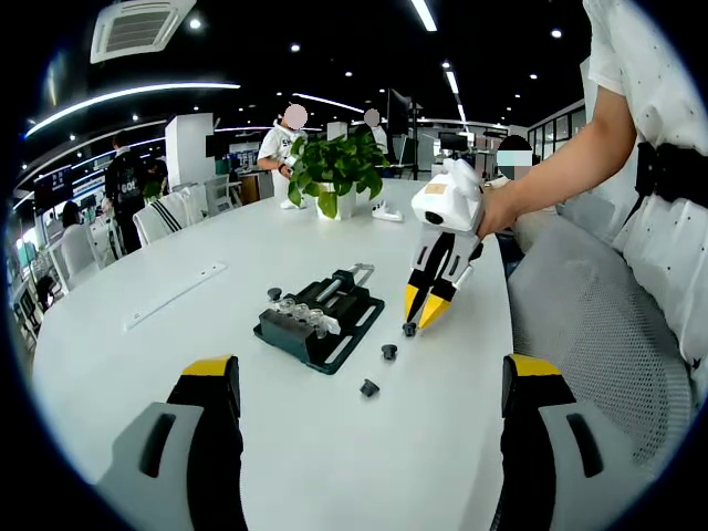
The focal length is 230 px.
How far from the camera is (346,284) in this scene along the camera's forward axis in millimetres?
353

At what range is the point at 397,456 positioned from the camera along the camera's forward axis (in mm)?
149

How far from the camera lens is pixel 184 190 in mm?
853

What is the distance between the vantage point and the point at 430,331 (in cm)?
30.2

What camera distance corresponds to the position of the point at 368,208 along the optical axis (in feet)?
3.044

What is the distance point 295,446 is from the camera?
0.511 ft

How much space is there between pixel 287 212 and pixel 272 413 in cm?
85.8

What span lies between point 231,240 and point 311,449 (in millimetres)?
662

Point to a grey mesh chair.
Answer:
(586, 311)

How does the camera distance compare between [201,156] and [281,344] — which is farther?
[201,156]

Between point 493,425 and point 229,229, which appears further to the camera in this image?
point 229,229

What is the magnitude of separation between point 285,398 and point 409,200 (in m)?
0.972

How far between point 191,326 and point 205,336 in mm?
44

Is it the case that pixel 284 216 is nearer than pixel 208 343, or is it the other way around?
pixel 208 343

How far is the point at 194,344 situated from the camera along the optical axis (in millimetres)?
258

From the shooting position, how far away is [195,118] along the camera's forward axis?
3.641 m

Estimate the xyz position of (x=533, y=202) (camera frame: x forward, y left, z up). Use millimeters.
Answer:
(255, -233, 79)

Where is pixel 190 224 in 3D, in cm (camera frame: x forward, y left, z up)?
(87.0, 82.6, 17.1)
